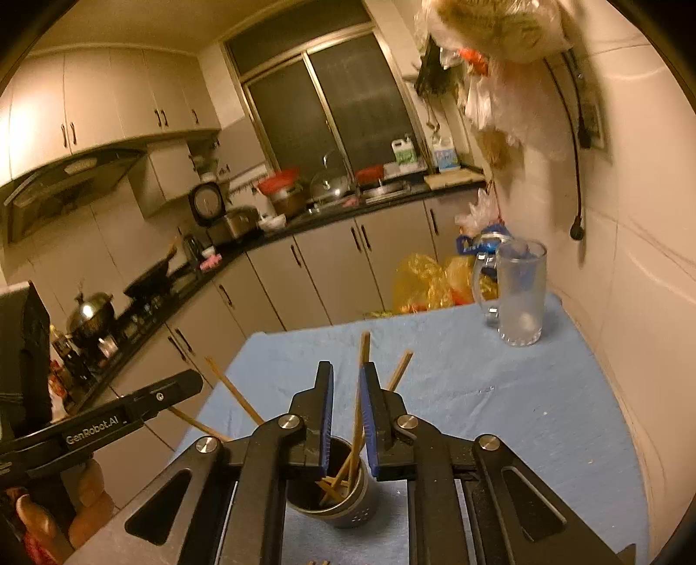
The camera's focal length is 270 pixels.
Find the distance between the surface at <468, 141> and the camera. Maybe 106.0 cm.
Between the surface at <159, 196> and the surface at <186, 404>, what's closest to the camera? Should be the surface at <186, 404>.
Range to the surface at <350, 98>? 146.9 cm, roughly.
I'm trying to tell which is farther from the camera, the surface at <493, 340> or the surface at <275, 178>. My answer is the surface at <275, 178>.
Guess how far the surface at <537, 163> is from the lens. 50.1 cm or so.
Give the 3D distance separating the surface at <186, 404> and the surface at <493, 340>. ~116.4 cm
